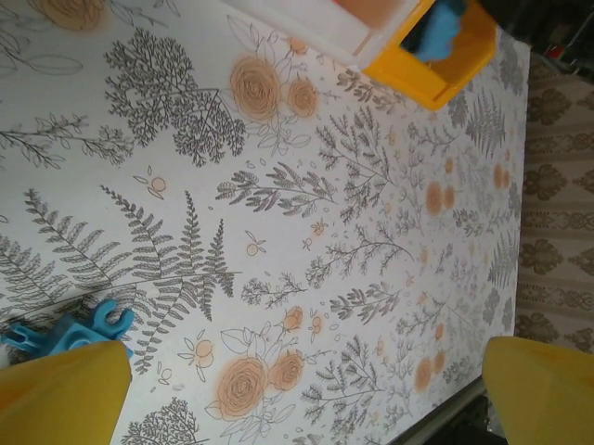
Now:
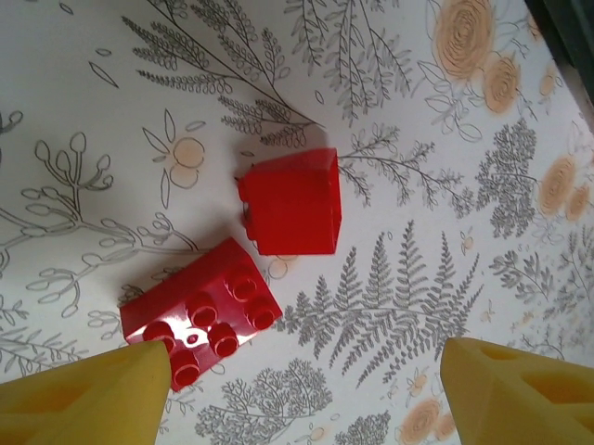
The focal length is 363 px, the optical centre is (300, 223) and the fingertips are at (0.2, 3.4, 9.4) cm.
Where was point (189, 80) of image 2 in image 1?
out of view
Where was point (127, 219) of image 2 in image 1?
out of view
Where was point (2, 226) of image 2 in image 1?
out of view
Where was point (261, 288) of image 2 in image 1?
out of view
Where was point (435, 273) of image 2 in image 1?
[128, 232]
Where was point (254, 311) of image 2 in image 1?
out of view
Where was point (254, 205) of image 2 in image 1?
out of view
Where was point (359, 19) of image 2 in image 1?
out of view
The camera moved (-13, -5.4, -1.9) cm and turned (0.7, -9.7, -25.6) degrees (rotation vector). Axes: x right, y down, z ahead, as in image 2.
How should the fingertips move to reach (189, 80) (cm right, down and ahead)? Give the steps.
Same point in image 1: out of view, so can't triangulate
Depth by eye ≈ 11.7 cm
Right of the camera = (x − centre x) × depth ÷ focal length = (189 − 300) × 11.7 ÷ 363 = -3.6 cm
Down from the camera = (y − centre y) × depth ÷ focal length = (80 − 223) × 11.7 ÷ 363 = -4.6 cm
From the fingertips = (right, down, depth) − fingertips = (-3.6, -4.6, 11.7) − (0.2, 3.4, 9.4) = (-3.8, -8.0, 2.3) cm
Would the fingertips close on that exact spot? no
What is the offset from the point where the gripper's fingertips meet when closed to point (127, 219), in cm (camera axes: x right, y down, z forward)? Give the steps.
Same point in image 1: out of view, so can't triangulate
Depth by eye ≈ 12.0 cm
Right of the camera = (x − centre x) × depth ÷ focal length = (127 − 300) × 12.0 ÷ 363 = -5.7 cm
Down from the camera = (y − centre y) × depth ÷ focal length = (219 − 223) × 12.0 ÷ 363 = -0.1 cm
From the fingertips = (right, down, depth) − fingertips = (-5.7, -0.1, 12.0) − (0.2, 3.4, 9.4) = (-5.9, -3.5, 2.6) cm
Would the fingertips close on that exact spot? no
